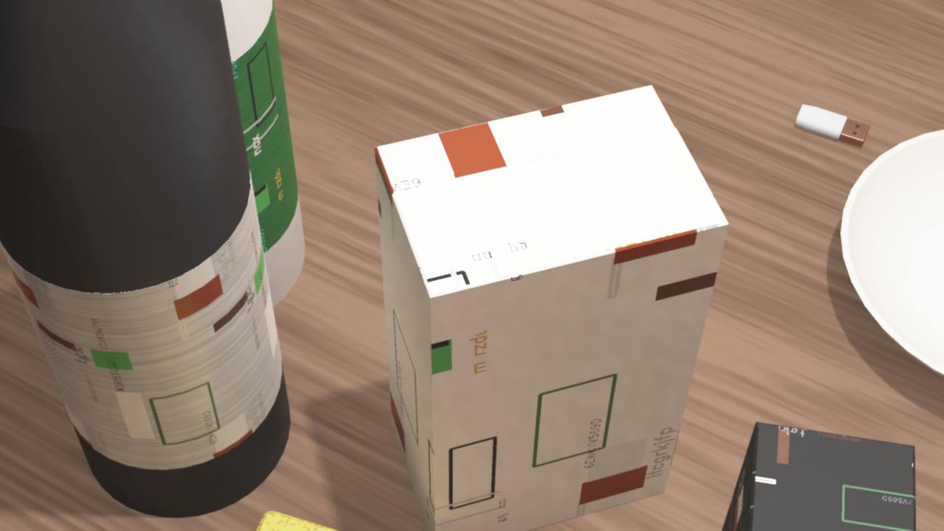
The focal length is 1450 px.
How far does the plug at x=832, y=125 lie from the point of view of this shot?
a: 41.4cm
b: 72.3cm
b
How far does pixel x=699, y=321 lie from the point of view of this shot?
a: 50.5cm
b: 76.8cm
a
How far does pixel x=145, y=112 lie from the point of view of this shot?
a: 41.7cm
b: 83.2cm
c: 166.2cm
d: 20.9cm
a
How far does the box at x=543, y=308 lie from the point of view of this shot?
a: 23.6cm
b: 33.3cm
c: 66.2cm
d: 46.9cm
d
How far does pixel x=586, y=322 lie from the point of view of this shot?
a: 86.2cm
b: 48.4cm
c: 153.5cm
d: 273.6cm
b
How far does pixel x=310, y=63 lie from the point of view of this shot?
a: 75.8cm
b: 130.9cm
a
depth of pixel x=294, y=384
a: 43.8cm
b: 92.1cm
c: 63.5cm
c
